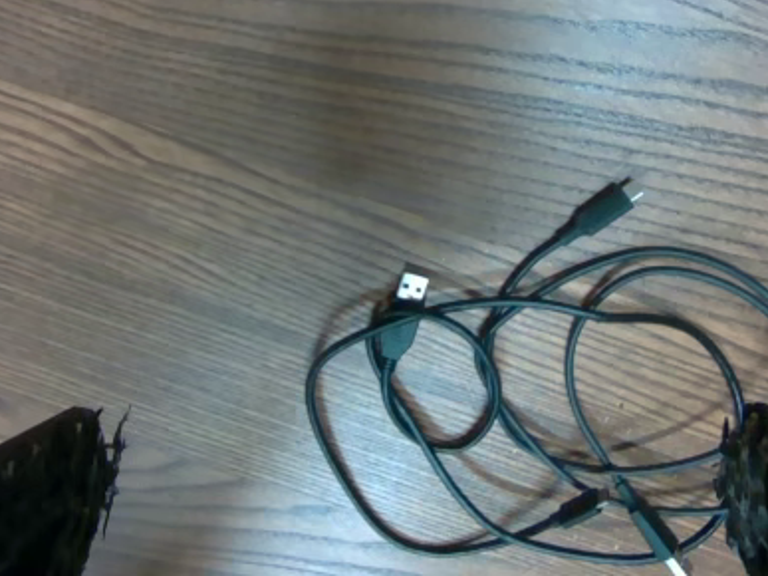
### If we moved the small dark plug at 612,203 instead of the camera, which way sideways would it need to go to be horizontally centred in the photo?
left

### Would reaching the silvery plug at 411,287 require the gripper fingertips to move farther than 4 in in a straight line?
yes

